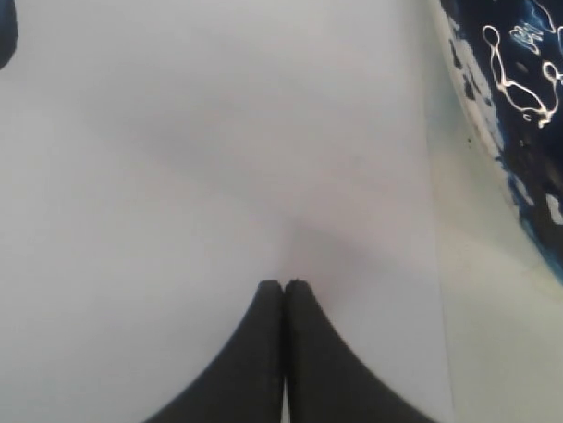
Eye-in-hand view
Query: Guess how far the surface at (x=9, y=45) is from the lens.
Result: approximately 5.2 inches
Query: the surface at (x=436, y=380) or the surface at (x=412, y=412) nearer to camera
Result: the surface at (x=412, y=412)
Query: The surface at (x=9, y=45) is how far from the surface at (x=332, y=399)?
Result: approximately 5.2 inches
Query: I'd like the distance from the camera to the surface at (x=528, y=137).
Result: approximately 5.9 inches
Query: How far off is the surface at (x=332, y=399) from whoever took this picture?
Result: approximately 2.7 inches
